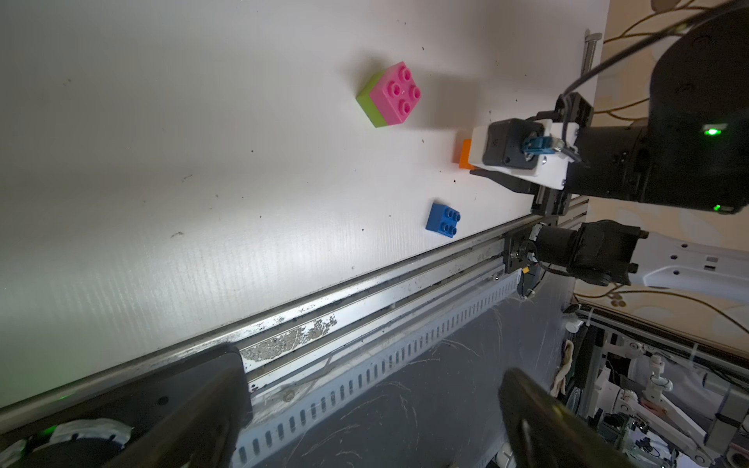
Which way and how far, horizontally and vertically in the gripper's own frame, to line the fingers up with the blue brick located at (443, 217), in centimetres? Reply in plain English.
The in-plane displacement from the gripper axis to the blue brick located at (443, 217) amounts to 8.3 cm right and 3.3 cm down.
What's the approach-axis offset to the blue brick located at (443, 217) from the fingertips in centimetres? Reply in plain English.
Only counting the approach direction, the blue brick located at (443, 217) is forward of the fingertip plane by 21.6 cm.
